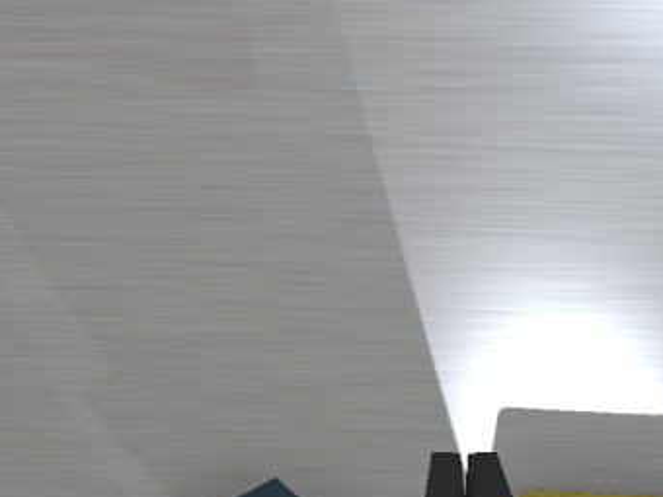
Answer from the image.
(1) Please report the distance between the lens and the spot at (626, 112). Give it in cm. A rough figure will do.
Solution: roughly 24 centimeters
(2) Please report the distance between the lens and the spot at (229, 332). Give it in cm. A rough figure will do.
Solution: roughly 29 centimeters
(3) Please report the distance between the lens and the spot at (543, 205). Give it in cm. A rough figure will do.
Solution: roughly 26 centimeters
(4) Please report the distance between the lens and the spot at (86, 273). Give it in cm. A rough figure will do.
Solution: roughly 29 centimeters
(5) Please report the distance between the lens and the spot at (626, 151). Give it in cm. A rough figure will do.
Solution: roughly 25 centimeters
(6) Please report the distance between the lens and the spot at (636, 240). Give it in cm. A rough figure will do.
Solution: roughly 26 centimeters
